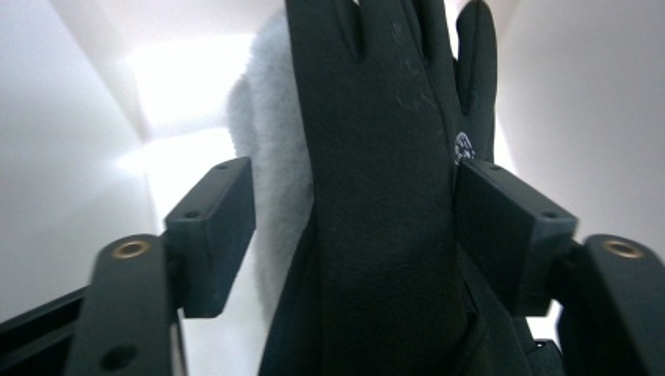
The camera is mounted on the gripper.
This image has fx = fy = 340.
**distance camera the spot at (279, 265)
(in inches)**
7.2 inches

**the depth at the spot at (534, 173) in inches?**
8.5 inches

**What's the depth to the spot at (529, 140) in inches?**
8.6 inches

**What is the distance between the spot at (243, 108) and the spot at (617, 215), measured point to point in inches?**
9.4 inches

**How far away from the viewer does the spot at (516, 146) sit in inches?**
8.5 inches

